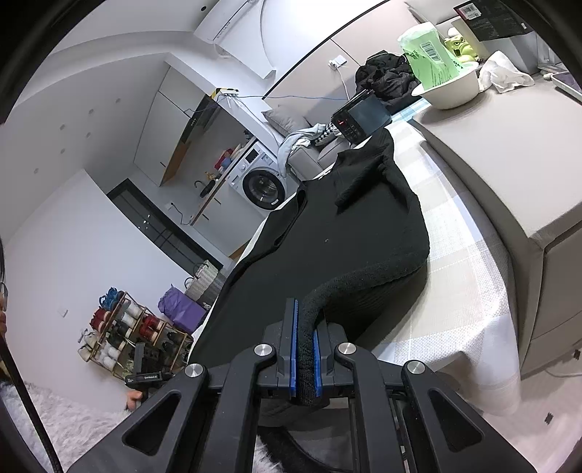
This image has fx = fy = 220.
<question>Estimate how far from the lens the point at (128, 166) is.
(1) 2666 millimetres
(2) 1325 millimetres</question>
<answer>(1)</answer>
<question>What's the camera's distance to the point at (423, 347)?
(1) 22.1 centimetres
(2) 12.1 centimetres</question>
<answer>(2)</answer>
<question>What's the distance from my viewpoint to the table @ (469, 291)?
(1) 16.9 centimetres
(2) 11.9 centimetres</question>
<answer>(2)</answer>
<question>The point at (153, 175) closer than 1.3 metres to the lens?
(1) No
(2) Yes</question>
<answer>(1)</answer>
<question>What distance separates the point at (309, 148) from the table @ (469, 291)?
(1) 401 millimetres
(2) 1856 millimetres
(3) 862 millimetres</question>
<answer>(2)</answer>
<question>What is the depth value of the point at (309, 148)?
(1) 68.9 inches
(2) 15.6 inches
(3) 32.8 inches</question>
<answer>(1)</answer>
